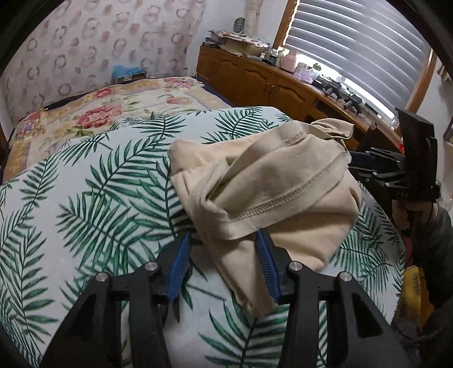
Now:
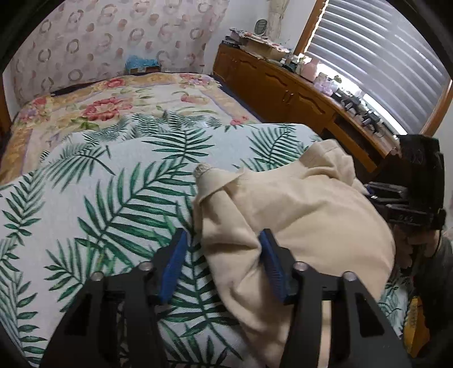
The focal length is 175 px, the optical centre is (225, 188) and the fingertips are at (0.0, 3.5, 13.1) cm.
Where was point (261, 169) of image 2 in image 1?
[224, 139]
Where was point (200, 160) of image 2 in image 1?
[175, 135]
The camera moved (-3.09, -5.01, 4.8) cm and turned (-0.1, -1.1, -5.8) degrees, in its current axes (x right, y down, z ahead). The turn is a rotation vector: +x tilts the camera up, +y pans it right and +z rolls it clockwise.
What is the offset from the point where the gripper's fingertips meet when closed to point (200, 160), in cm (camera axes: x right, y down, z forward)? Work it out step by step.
Match in image 1: (175, 135)
Lens distortion: too large to triangulate
Estimated depth ≈ 17.8 cm
Right of the camera = (x - centre x) × depth / focal length = (200 - 225) × 17.8 / 175 = -2.5 cm
Down from the camera = (y - centre y) × depth / focal length = (160 - 188) × 17.8 / 175 = -2.8 cm
Offset = (right, down, depth) - fingertips = (-2.5, -2.8, 17.8) - (0.0, 3.5, 13.1) = (-2.5, -6.3, 4.7) cm
Between the fingers? no
